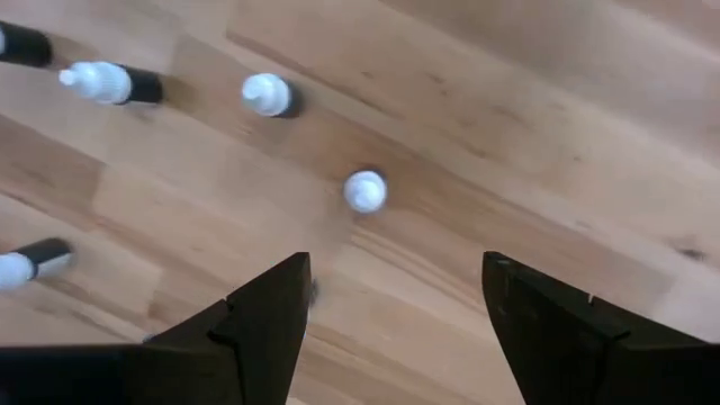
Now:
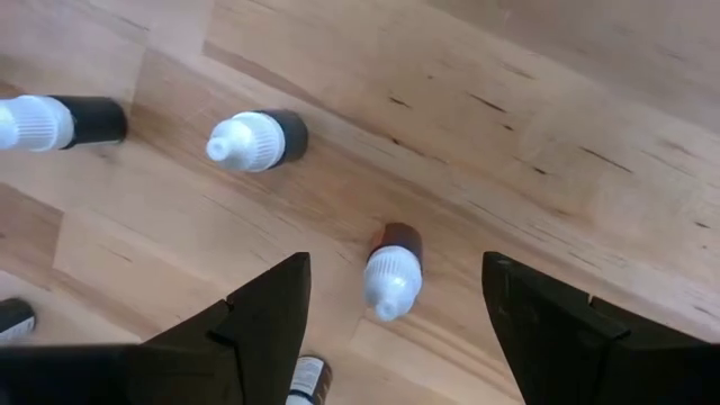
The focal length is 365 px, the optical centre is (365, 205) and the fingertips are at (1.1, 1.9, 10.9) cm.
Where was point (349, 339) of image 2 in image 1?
[334, 259]
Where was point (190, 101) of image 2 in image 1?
[214, 74]
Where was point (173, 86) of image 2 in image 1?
[201, 62]
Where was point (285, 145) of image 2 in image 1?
[289, 99]
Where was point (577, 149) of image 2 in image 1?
[494, 108]
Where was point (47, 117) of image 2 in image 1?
[118, 77]
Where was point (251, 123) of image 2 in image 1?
[270, 79]
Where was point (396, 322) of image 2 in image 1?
[370, 244]
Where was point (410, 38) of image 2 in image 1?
[377, 29]
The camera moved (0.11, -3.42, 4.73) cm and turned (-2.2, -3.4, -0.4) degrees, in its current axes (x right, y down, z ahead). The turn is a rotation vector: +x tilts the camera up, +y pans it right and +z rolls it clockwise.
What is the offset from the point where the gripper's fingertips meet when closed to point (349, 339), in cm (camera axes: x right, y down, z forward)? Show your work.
In image 1: (334, 259)
Lens distortion: small
With the camera's turn undone = (334, 259) rotated by (2.2, 3.4, 0.4) degrees = (356, 244)
Shift in y = 244 - 339 = -95 px
Pixels from centre = 244 - 205 = 39 px
Depth = (focal length * move down - pixels from centre * move ahead) / shift = (365 * (-3.42) - 39 * 4.73) / (-95) = (-1248.3 - 184.47) / (-95) = -1432.77 / (-95) = 15.1 cm
Right of the camera = (x - centre x) * depth / focal length = (349 - 365) * 15.1 / 365 = -0.7 cm
Down from the camera = (y - centre y) * depth / focal length = (339 - 205) * 15.1 / 365 = 5.5 cm
From the fingertips = (right, down, depth) - fingertips = (-0.7, 5.5, 15.1) - (1.1, 1.9, 10.9) = (-1.8, 3.6, 4.2) cm
Between the fingers? no
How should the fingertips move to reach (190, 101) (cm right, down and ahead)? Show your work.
In image 1: (214, 74)
Lens distortion: small
With the camera's turn undone = (214, 74) rotated by (2.2, 3.4, 0.4) degrees = (238, 60)
Shift in x = 238 - 190 = 48 px
Pixels from centre = 238 - 365 = -127 px
Depth = (focal length * move right - pixels from centre * move ahead) / shift = (365 * 0.11 - (-127) * 4.73) / 48 = (40.15 - (-600.71)) / 48 = 640.86 / 48 = 13.4 cm
Right of the camera = (x - centre x) * depth / focal length = (190 - 365) * 13.4 / 365 = -6.4 cm
Down from the camera = (y - centre y) * depth / focal length = (101 - 205) * 13.4 / 365 = -3.8 cm
From the fingertips = (right, down, depth) - fingertips = (-6.4, -3.8, 13.4) - (1.1, 1.9, 10.9) = (-7.5, -5.7, 2.5) cm
Between the fingers? no
